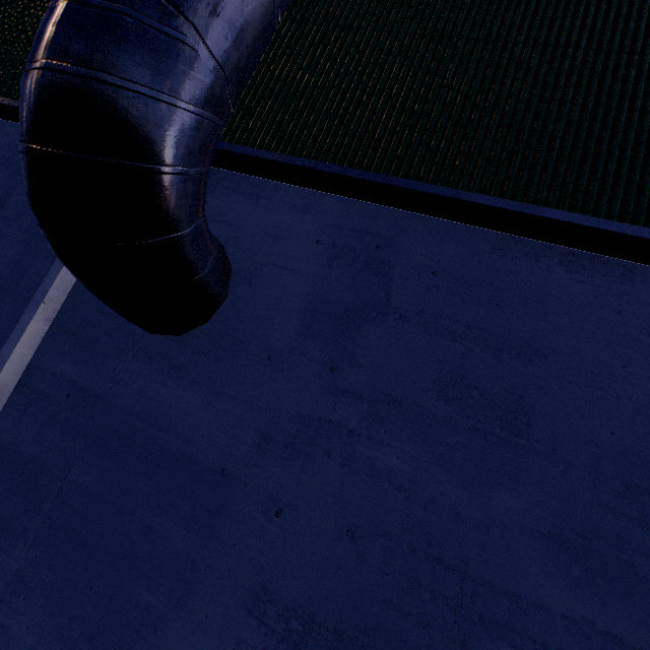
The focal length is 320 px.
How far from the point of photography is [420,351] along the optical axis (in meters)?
2.35

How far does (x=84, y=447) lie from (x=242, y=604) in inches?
65.3

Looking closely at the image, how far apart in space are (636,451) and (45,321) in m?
4.53

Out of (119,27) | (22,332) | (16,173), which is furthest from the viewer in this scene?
(16,173)

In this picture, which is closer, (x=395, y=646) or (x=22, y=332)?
(x=395, y=646)

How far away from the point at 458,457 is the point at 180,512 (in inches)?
77.3

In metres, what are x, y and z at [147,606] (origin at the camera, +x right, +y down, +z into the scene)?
(-1.19, 1.89, 2.17)

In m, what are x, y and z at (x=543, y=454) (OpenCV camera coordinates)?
(1.38, 0.82, 2.05)

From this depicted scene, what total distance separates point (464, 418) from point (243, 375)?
1.62m

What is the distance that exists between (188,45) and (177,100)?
284 mm

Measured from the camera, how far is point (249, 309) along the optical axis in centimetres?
265

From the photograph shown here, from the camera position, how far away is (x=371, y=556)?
2051 millimetres

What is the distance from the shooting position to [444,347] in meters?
2.33

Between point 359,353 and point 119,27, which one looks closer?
point 119,27

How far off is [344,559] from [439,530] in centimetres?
62

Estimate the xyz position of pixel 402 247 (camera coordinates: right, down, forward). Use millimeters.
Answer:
(619, -619, 2590)

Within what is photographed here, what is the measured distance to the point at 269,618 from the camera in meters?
2.05

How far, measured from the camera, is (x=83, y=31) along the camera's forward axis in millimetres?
1546

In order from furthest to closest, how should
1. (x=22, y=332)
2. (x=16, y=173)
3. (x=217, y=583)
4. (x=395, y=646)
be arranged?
(x=16, y=173) > (x=22, y=332) > (x=217, y=583) > (x=395, y=646)

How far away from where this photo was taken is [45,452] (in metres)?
2.59

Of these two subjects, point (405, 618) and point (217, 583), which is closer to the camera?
point (405, 618)

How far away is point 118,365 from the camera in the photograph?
270cm

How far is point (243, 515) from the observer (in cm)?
223
